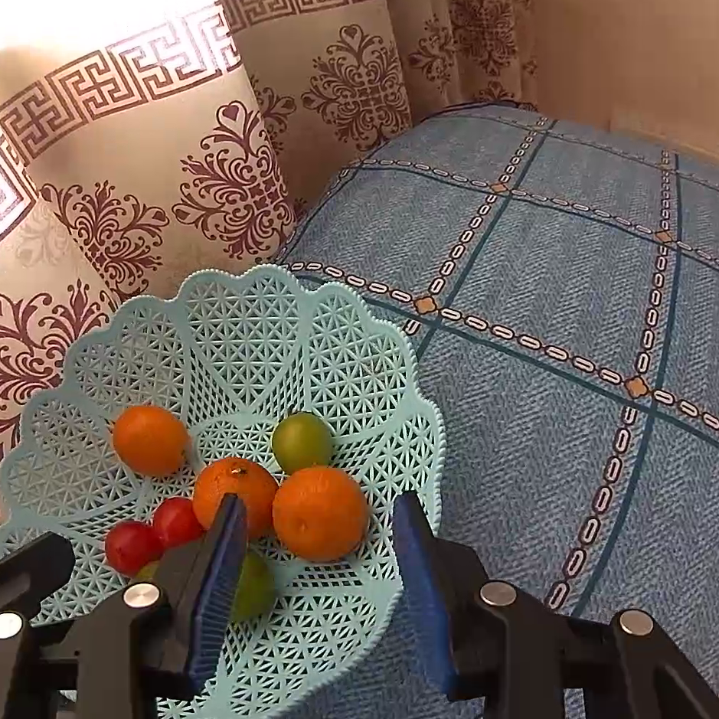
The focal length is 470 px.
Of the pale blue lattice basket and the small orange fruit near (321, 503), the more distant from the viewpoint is the pale blue lattice basket.
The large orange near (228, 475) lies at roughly 0.19 meters from the camera.
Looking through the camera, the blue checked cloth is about 0.20 meters away.
